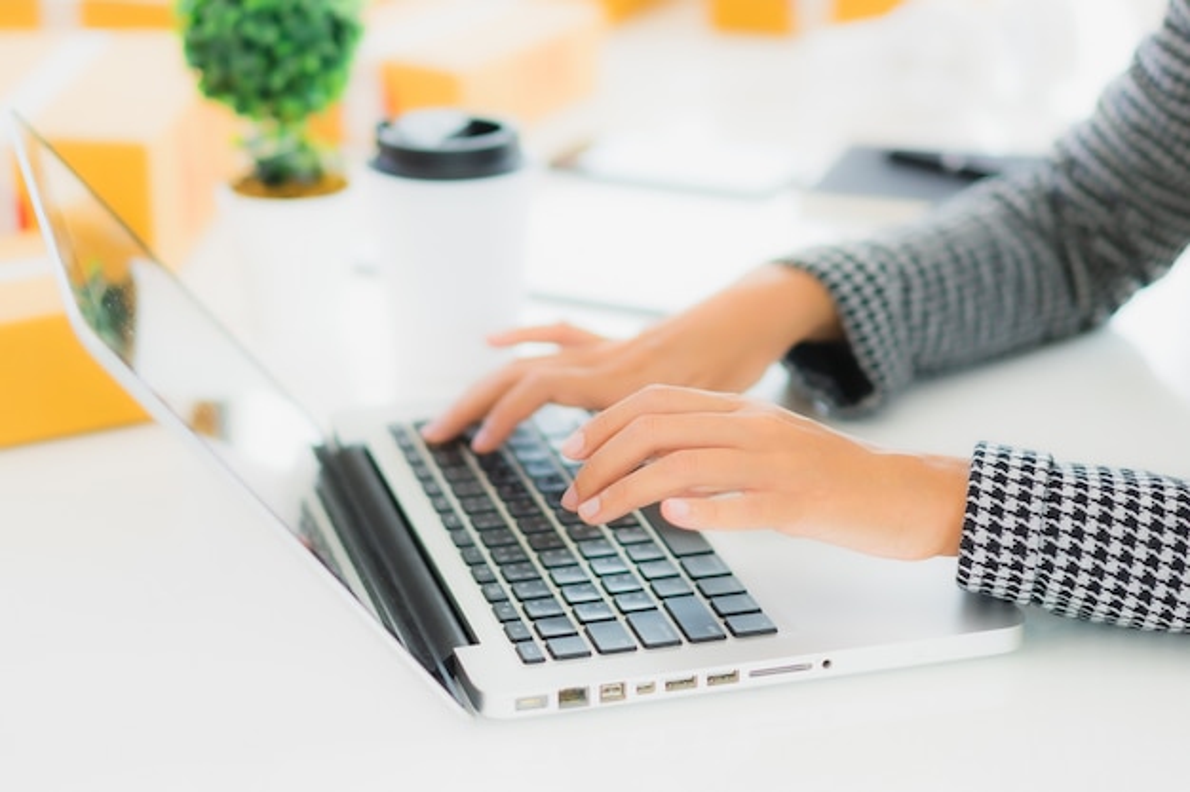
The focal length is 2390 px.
(1) Estimate the camera's range to the white plant pot.
Solution: 117.0 centimeters
(2) How far is the disposable coffee cup from me, looking through this camera?
Solution: 112.7 centimeters
(3) Does the notebook fall at a range of less than 180 centimeters from the camera? Write 1 for yes and 0 for no.
Solution: 1
(4) What's the camera's distance to the laptop keyboard?
Solution: 95.6 centimeters
(5) i need the depth for the spot at [438, 654]
Solution: 90.1 centimeters
